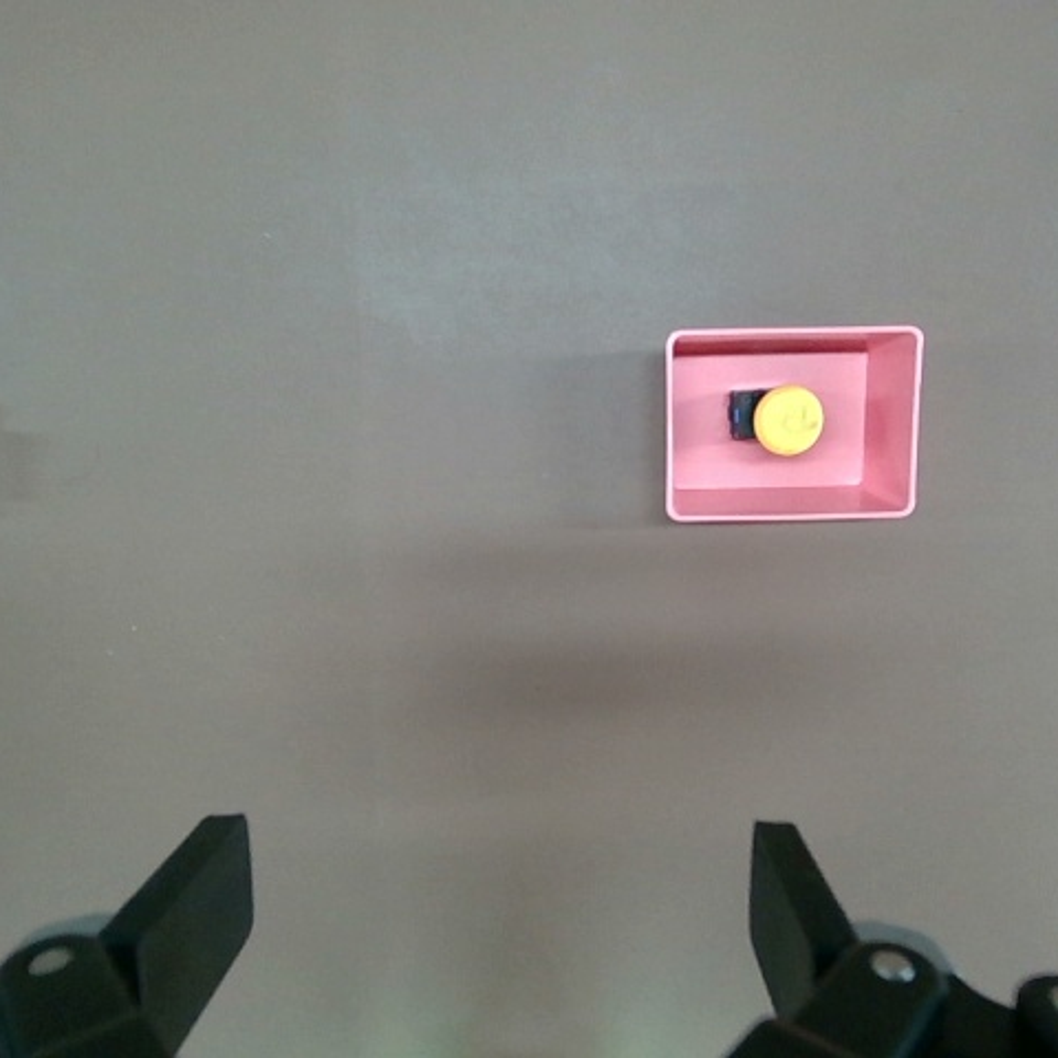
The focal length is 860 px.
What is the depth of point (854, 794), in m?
0.600
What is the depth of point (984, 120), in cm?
51.9
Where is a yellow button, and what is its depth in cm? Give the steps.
Pixel: (787, 413)
Edge pixels: (754, 420), (823, 420)
Span in the image = 823 - 754 = 69 px
True span ≈ 3.8 cm
Depth = focal length · true span / span in the image = 860 · 3.8 / 69 = 47.4 cm
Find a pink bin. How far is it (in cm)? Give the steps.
Pixel: (860, 373)
Edge pixels: (668, 424), (918, 424)
Span in the image = 918 - 668 = 250 px
True span ≈ 15.1 cm
Depth = focal length · true span / span in the image = 860 · 15.1 / 250 = 51.9 cm
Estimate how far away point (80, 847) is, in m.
0.618
